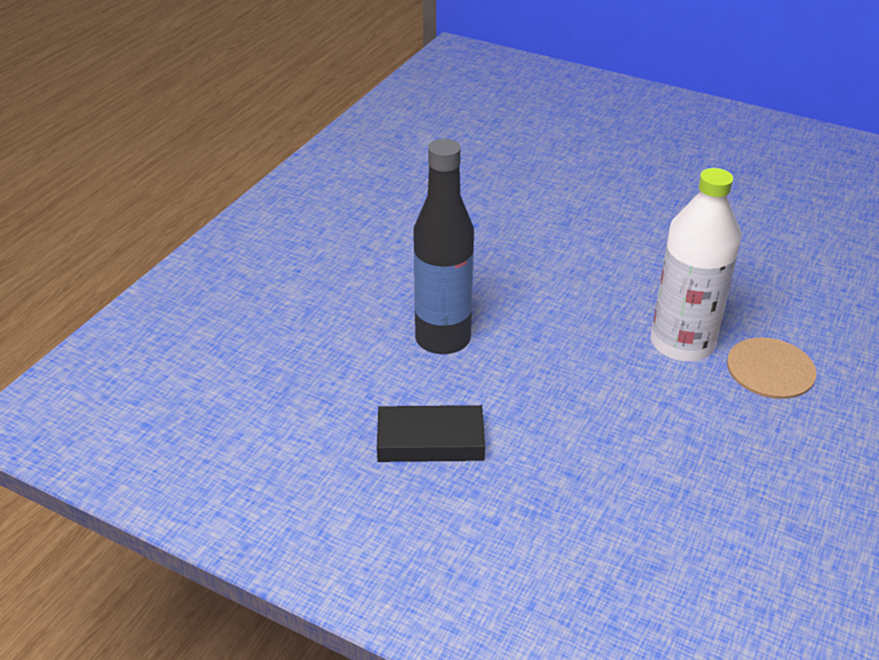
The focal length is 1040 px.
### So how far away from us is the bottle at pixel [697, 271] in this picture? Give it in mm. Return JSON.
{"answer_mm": 1009}

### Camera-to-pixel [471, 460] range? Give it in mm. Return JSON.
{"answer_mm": 975}

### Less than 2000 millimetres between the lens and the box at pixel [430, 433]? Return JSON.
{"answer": true}

